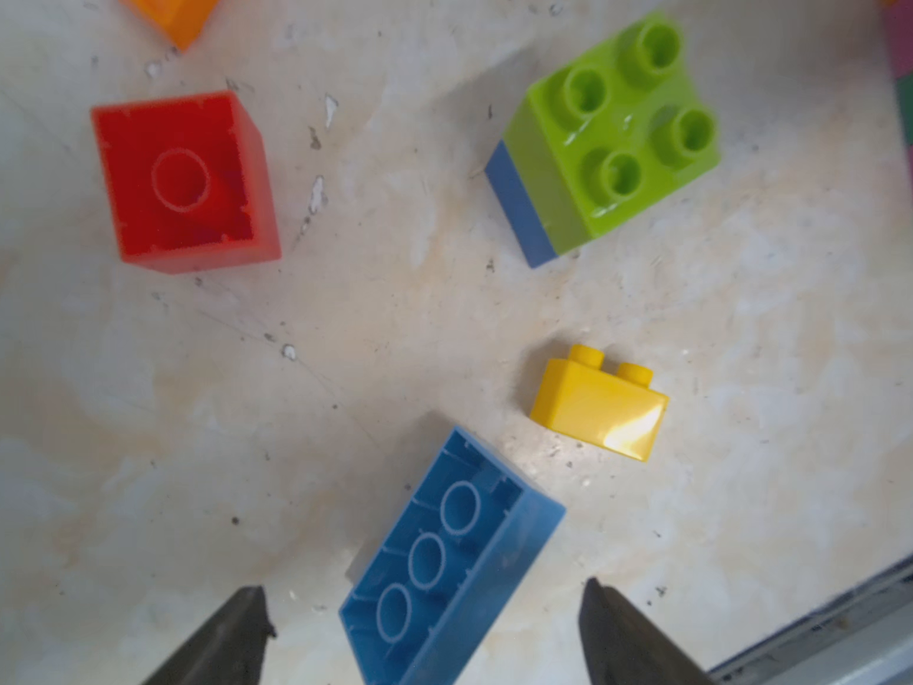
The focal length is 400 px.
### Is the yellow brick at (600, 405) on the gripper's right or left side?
right

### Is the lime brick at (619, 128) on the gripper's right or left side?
right

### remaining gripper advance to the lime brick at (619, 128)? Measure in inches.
1.1 inches

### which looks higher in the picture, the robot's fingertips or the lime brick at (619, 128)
the lime brick at (619, 128)

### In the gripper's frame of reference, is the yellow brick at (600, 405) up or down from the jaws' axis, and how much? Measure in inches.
up: 1.3 inches

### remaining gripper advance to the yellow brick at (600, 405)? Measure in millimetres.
29 millimetres

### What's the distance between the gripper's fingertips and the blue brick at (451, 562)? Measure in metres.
0.012 metres

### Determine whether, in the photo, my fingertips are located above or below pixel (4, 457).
below

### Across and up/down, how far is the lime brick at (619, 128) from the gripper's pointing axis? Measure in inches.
right: 1.6 inches, up: 3.7 inches

